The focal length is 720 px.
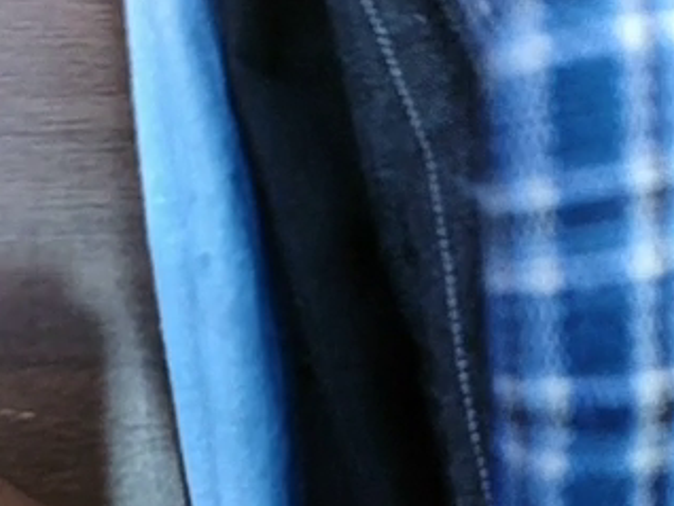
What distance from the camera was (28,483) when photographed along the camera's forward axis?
85 millimetres

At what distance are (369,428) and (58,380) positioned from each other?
4.5 cm

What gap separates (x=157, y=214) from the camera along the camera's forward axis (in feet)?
0.307

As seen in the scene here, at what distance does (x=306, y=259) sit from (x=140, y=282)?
31 mm

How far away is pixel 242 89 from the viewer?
0.087 meters

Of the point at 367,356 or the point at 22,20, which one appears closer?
the point at 367,356

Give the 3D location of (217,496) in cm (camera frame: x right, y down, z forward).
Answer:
(-1.6, 3.2, 8.9)

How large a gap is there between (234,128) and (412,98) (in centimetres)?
3.3

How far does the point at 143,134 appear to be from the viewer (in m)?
0.096

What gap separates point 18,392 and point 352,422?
46mm

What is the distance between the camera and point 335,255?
7.6cm

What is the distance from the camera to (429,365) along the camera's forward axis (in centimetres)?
6.6

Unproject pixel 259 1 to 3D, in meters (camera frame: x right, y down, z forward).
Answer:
(-0.009, -0.031, 0.083)

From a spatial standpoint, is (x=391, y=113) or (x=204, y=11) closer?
(x=391, y=113)

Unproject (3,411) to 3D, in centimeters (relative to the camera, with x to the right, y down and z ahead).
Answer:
(-4.4, 2.0, 8.6)

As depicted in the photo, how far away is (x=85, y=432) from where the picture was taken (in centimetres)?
9.0

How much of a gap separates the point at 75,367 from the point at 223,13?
2.03 inches

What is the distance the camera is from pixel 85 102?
101mm

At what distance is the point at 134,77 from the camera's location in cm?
9.8

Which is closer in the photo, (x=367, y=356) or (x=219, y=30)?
(x=367, y=356)

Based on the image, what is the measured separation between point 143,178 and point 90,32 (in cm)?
2.8
